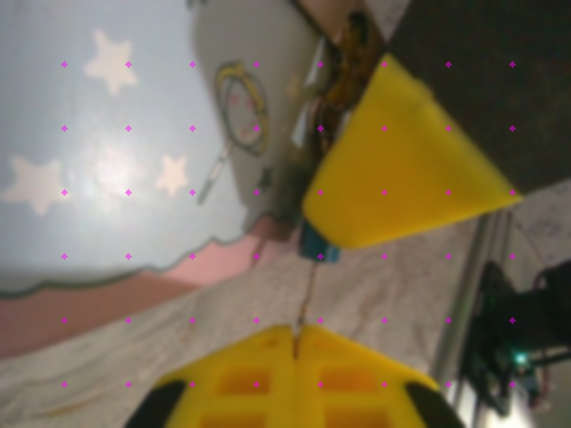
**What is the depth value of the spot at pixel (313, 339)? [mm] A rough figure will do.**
about 80mm

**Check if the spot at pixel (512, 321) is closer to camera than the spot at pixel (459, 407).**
no

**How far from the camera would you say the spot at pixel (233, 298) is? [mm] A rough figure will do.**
about 214mm

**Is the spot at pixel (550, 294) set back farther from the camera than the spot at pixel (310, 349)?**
yes

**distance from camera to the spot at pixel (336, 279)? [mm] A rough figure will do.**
about 278mm

